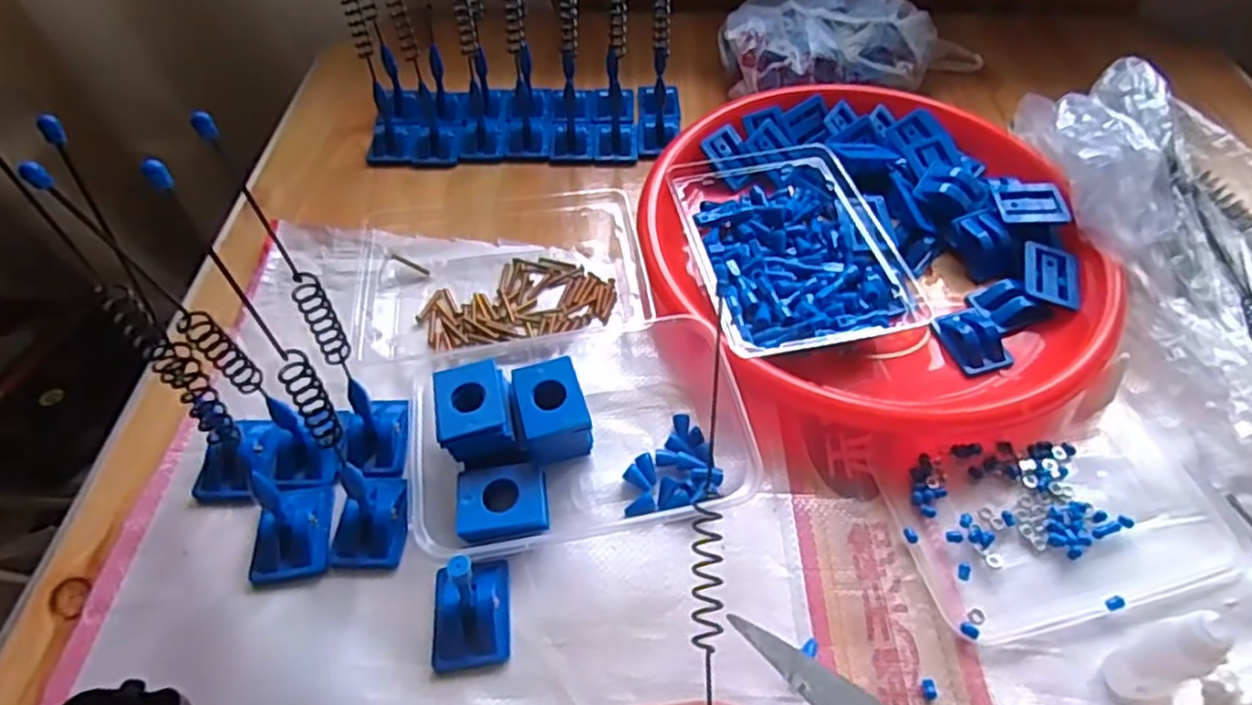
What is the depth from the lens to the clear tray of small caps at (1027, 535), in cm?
37.5
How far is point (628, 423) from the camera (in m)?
0.37
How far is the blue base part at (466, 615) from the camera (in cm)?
31.9
